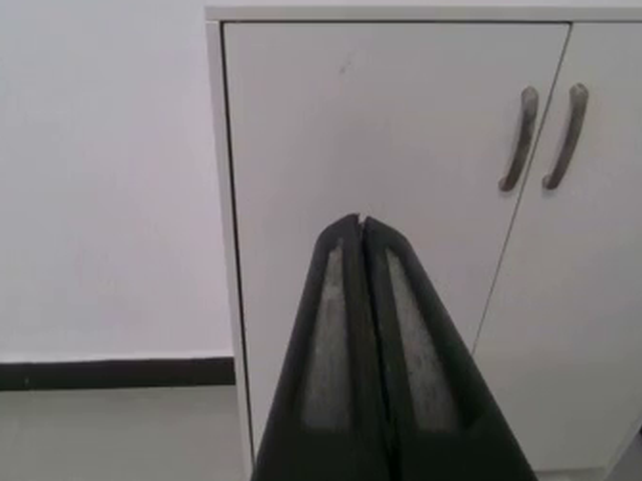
Q: Which is the more distant of the spot at pixel (x=512, y=77) and the spot at pixel (x=39, y=181)?
A: the spot at pixel (x=39, y=181)
Q: What's the depth to the spot at pixel (x=104, y=83) in cm?
A: 69.0cm
Q: How far off is the spot at pixel (x=435, y=213) from whoever took this picture in cm?
A: 50.9cm
Q: how much further is the spot at pixel (x=211, y=240) than the spot at pixel (x=441, y=183) from the cam
(in cm)
A: 35.0cm
